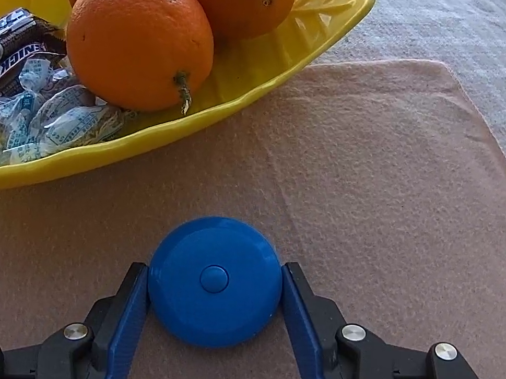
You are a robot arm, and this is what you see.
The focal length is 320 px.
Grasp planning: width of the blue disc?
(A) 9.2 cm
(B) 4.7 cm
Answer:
(B)
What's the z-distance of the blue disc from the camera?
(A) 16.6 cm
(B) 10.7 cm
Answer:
(B)
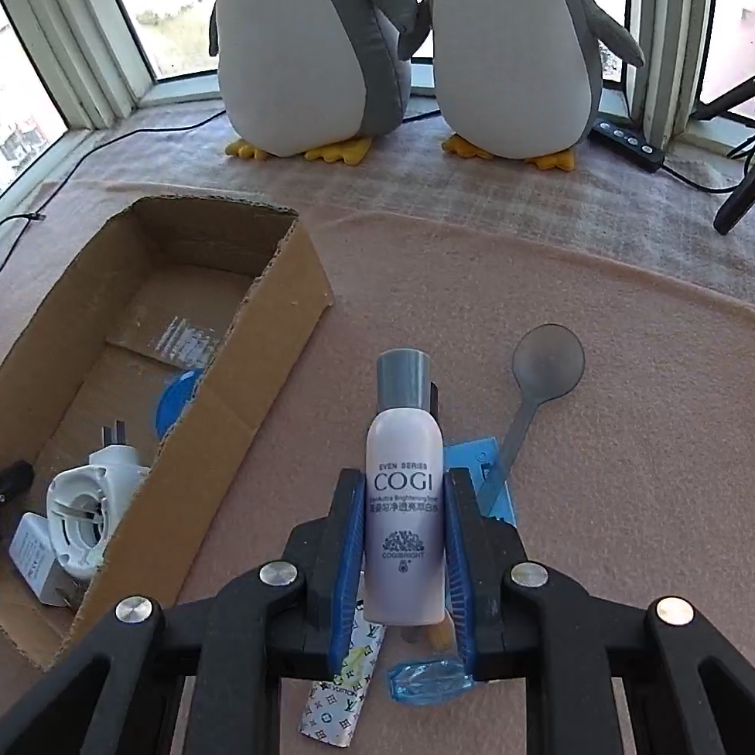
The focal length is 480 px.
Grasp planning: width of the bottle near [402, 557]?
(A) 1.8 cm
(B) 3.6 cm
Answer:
(A)
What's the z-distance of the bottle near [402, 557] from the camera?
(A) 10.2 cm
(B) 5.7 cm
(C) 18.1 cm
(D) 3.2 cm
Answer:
(A)
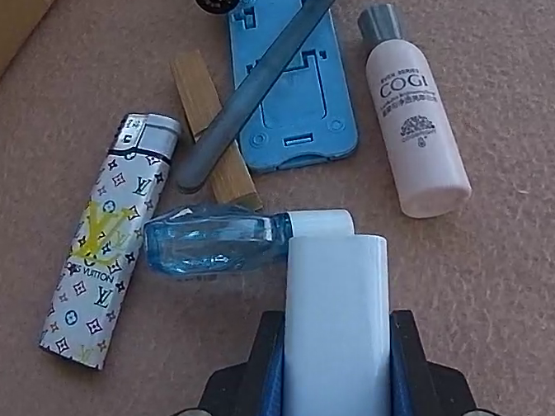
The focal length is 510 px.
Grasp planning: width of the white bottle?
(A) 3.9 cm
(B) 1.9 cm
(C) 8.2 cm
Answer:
(B)
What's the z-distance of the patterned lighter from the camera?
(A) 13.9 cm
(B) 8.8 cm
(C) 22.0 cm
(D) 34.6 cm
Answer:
(A)
